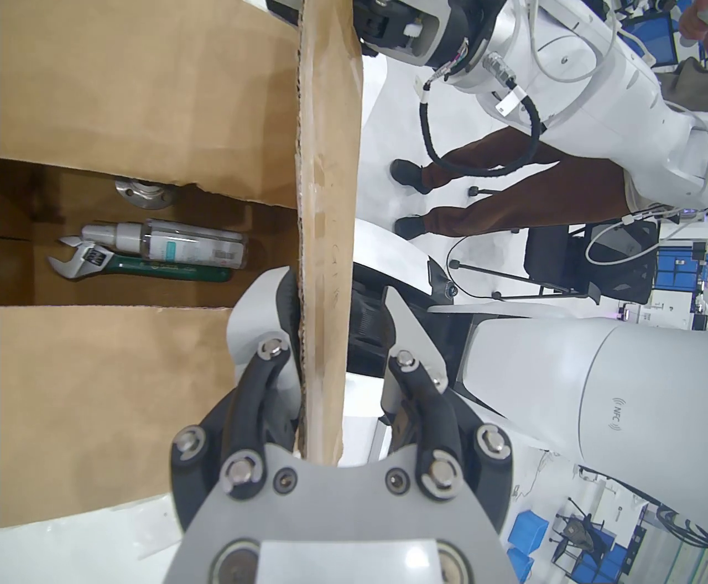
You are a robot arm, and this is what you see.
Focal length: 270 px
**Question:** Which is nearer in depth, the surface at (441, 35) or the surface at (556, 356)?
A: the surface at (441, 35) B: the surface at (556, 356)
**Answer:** A

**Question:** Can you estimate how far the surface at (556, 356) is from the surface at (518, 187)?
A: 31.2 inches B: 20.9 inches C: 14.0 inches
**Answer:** A

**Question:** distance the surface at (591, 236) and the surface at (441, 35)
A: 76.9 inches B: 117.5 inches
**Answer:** A

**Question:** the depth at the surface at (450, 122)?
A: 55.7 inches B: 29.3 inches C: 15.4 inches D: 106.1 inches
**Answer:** A

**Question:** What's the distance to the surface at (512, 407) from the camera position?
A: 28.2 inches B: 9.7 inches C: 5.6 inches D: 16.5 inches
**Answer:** D

